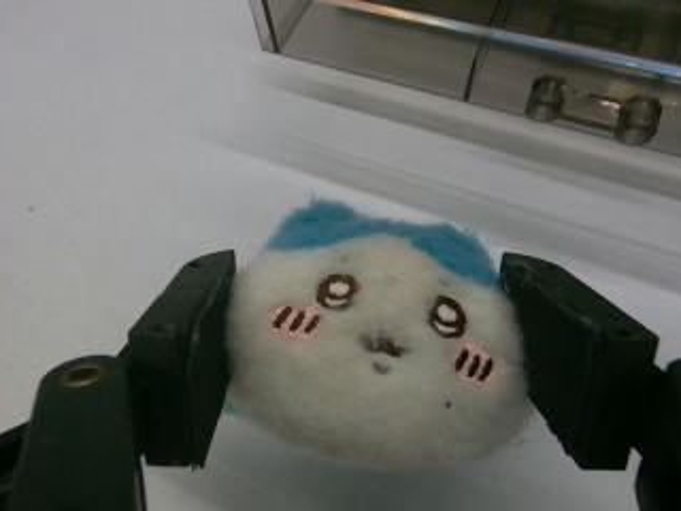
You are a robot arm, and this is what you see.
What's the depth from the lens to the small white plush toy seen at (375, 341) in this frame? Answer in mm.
The camera is 71 millimetres from the small white plush toy seen at (375, 341).

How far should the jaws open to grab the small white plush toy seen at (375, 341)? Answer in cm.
5.0 centimetres

